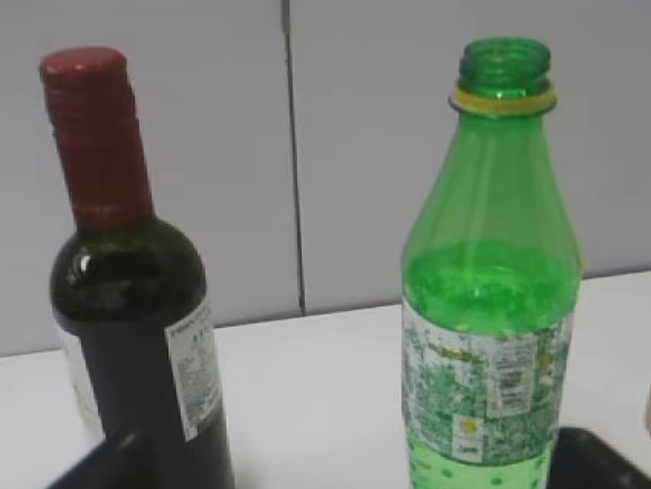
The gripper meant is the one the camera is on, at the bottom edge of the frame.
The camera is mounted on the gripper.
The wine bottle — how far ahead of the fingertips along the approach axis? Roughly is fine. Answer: approximately 0.15 m
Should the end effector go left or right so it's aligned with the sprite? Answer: right
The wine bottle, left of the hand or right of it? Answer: left
